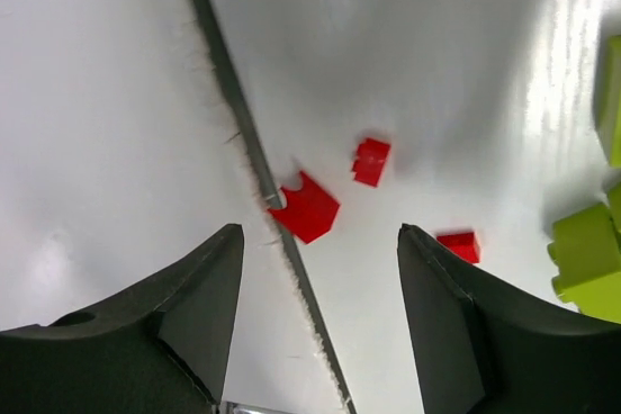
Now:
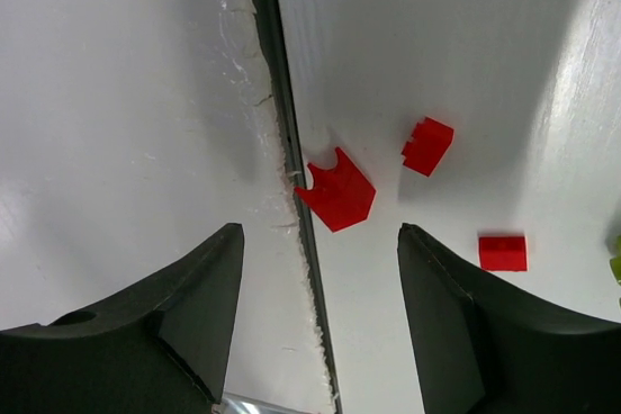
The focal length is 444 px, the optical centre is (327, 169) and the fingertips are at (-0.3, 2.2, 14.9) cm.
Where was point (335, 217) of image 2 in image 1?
[306, 231]
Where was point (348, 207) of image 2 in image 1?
[315, 221]
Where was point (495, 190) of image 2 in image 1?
[438, 194]
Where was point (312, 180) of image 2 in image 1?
[286, 201]
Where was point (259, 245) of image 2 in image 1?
[250, 262]
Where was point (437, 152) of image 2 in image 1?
[380, 166]
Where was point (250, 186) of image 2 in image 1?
[233, 211]
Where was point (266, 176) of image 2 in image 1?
[244, 201]
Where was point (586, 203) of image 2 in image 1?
[517, 196]
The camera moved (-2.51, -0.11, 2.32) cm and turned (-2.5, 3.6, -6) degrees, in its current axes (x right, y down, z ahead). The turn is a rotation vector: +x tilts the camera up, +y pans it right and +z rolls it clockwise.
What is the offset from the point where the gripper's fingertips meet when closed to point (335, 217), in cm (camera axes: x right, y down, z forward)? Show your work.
Match in image 1: (306, 231)
Lens distortion: small
With the camera's turn undone = (306, 231) rotated by (2.5, -3.6, 6) degrees = (273, 208)
Disparity in x = 273 - 335 = -62 px
Pixels from centre = 273 - 327 = -54 px
Depth = (focal length × move right - pixels from centre × move ahead) / disparity = (444 × (-2.51) - (-54) × 2.32) / (-62) = (-1114.44 - (-125.28)) / (-62) = -989.16 / (-62) = 16.0 cm
Right of the camera = (x - centre x) × depth / focal length = (335 - 327) × 16.0 / 444 = 0.3 cm
Down from the camera = (y - centre y) × depth / focal length = (217 - 169) × 16.0 / 444 = 1.7 cm
From the fingertips = (right, down, depth) - fingertips = (0.3, 1.7, 16.0) - (-0.3, 2.2, 14.9) = (0.6, -0.5, 1.1) cm
Would the fingertips close on that exact spot? maybe
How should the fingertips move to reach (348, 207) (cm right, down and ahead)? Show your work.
Match in image 1: (315, 221)
Lens distortion: small
With the camera's turn undone = (315, 221) rotated by (2.5, -3.6, 6) degrees = (283, 199)
Disparity in x = 283 - 348 = -65 px
Pixels from centre = 283 - 327 = -44 px
Depth = (focal length × move right - pixels from centre × move ahead) / disparity = (444 × (-2.51) - (-44) × 2.32) / (-65) = (-1114.44 - (-102.08)) / (-65) = -1012.36 / (-65) = 15.6 cm
Right of the camera = (x - centre x) × depth / focal length = (348 - 327) × 15.6 / 444 = 0.7 cm
Down from the camera = (y - centre y) × depth / focal length = (207 - 169) × 15.6 / 444 = 1.3 cm
From the fingertips = (right, down, depth) - fingertips = (0.7, 1.3, 15.6) - (-0.3, 2.2, 14.9) = (1.0, -0.9, 0.7) cm
Would the fingertips close on that exact spot? maybe
